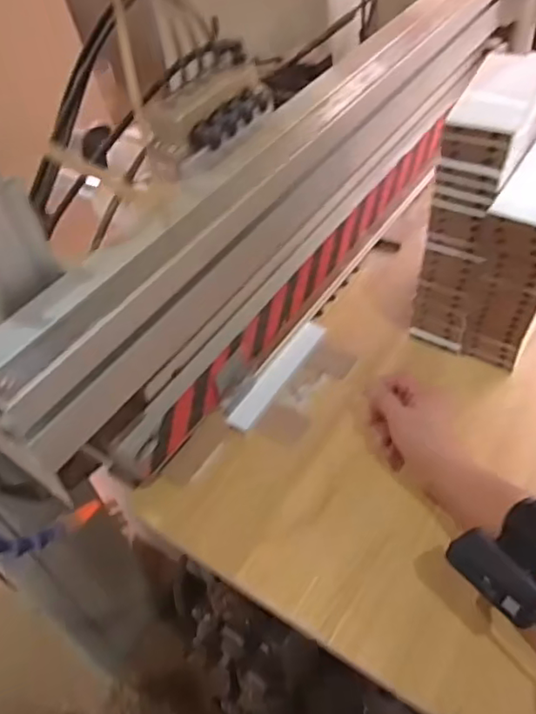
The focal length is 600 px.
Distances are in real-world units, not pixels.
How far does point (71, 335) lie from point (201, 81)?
27.0 cm

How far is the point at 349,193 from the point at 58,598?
3.080ft

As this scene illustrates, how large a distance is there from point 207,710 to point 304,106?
3.839ft

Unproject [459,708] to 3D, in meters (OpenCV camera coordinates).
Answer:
(0.143, 0.261, 0.453)

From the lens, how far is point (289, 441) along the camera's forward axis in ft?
2.026

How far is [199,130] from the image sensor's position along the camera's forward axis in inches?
19.77

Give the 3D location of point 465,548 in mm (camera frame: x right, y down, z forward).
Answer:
(151, 144, 457)

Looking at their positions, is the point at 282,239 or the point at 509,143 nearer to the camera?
the point at 509,143

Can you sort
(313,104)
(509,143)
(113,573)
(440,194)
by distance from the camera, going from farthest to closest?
(113,573)
(313,104)
(440,194)
(509,143)

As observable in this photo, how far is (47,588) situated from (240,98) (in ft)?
3.180

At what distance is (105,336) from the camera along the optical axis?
460 mm

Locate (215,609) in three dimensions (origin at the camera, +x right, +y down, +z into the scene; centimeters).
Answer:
(-7.7, 36.8, 89.3)

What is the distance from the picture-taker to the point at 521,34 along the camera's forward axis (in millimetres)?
945

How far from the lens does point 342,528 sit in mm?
554

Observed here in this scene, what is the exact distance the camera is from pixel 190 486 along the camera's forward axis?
0.591 m

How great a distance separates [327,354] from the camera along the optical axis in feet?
2.264

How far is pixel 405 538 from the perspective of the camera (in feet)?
1.761

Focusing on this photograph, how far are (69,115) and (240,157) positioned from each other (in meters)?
0.194

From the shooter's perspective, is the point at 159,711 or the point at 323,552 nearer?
the point at 323,552

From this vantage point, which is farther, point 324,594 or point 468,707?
point 324,594

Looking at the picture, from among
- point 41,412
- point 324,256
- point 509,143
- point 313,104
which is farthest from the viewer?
point 324,256

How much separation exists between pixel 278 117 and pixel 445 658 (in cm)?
50.7

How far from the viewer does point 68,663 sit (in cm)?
128.3
